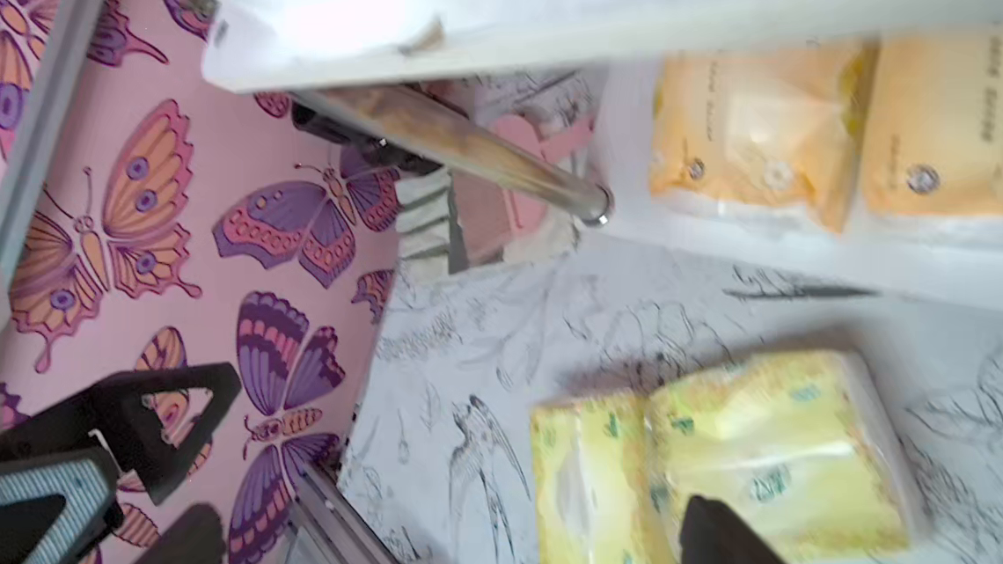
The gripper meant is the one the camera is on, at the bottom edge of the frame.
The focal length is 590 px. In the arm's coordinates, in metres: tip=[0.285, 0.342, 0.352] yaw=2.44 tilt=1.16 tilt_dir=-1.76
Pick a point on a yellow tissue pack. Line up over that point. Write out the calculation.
Yellow tissue pack: pixel (758, 117)
Where the gripper would land: (963, 530)
Gap right in the image ~ -0.011 m
Gap up in the image ~ 0.183 m
Image right, in the arm's axes = (cos(yaw), sin(yaw)) = (cos(2.44), sin(2.44)) = (-0.764, 0.645)
Image up, in the arm's axes = (-sin(yaw), cos(yaw)) = (-0.645, -0.764)
Move = gap right * image right + gap up * image up = -0.011 * (-0.764, 0.645) + 0.183 * (-0.645, -0.764) = (-0.110, -0.147) m
New position = tip + move = (0.285, 0.342) + (-0.110, -0.147) = (0.175, 0.195) m
Distance to move = sqrt((-0.110)**2 + (-0.147)**2) = 0.184 m
Lined up before the move (within 0.02 m)? 0.184 >= 0.02, so no
